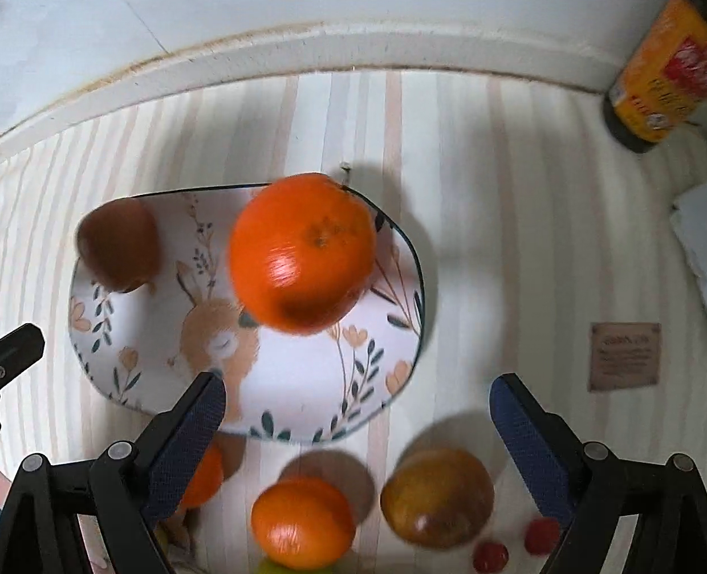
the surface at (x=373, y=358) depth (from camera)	0.205 m
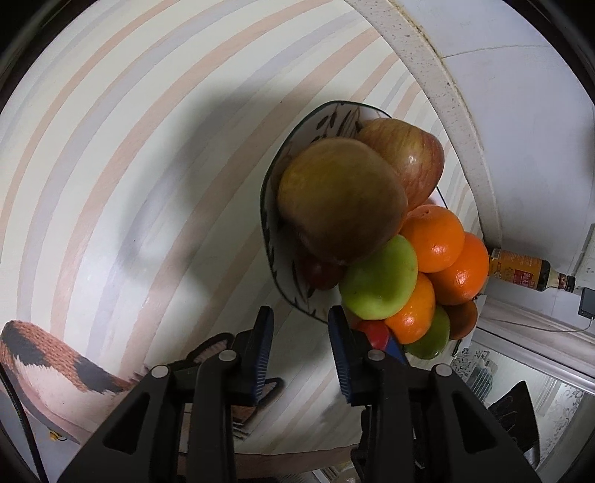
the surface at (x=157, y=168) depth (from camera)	0.104 m
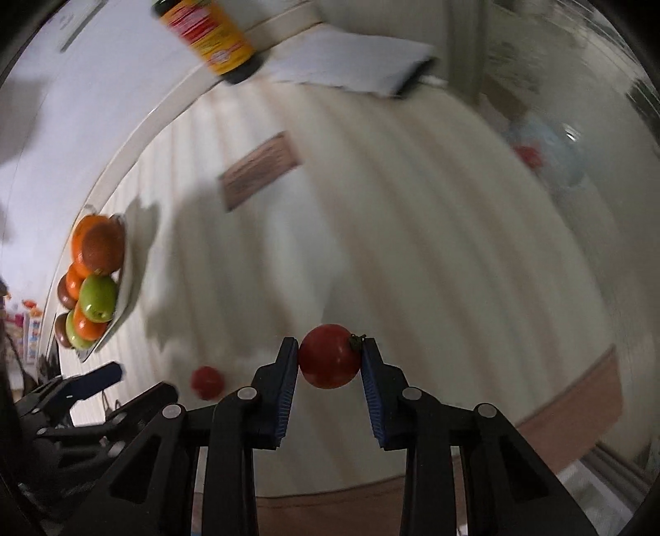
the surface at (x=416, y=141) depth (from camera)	0.142 m
